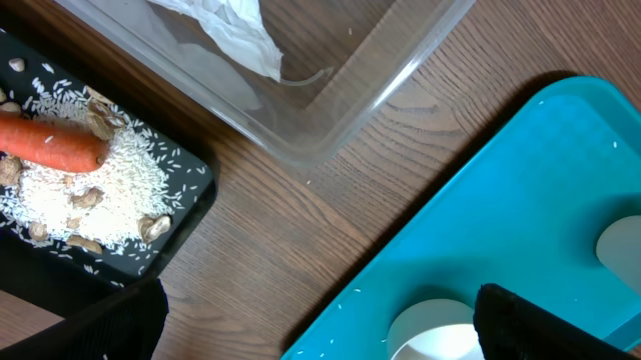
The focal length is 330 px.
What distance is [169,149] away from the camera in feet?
0.836

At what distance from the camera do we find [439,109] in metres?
0.258

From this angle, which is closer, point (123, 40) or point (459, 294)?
point (123, 40)

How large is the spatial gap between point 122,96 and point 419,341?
0.351 m

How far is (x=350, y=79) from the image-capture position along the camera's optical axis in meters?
0.246

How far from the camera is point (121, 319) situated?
0.246ft

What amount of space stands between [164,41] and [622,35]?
335 mm

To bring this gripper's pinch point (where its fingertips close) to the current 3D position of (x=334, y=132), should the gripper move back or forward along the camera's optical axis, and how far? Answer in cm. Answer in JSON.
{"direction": "forward", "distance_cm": 7.2}

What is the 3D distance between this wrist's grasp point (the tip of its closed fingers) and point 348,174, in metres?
0.185

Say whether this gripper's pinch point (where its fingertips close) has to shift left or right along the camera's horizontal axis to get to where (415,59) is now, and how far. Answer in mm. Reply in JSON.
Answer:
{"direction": "right", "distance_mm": 44}

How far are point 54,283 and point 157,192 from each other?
0.401 ft

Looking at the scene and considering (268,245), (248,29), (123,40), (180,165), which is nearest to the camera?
(123,40)

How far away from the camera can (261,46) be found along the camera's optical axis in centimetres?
22.2

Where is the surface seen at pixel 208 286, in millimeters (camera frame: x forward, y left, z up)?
(310, 108, -101)

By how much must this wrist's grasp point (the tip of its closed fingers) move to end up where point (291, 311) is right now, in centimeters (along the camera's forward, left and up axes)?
(23.1, 2.9, -9.8)

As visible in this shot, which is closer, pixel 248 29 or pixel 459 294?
pixel 248 29

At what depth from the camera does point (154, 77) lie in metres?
0.238

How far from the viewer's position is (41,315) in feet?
1.023

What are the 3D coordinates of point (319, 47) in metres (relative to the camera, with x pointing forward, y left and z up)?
(0.236, 0.001, 0.097)

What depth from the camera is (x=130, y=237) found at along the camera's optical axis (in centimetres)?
28.0

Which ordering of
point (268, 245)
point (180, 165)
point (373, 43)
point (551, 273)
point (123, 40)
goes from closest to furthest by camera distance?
point (123, 40)
point (373, 43)
point (180, 165)
point (268, 245)
point (551, 273)

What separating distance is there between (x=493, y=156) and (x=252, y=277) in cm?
24.0

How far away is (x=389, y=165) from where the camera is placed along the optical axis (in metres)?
0.273

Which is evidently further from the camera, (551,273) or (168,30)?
(551,273)

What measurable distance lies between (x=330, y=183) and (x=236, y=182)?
0.078 metres

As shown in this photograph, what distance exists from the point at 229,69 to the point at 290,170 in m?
0.090

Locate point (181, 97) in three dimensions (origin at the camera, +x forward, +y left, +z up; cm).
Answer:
(24.4, 10.5, 6.3)
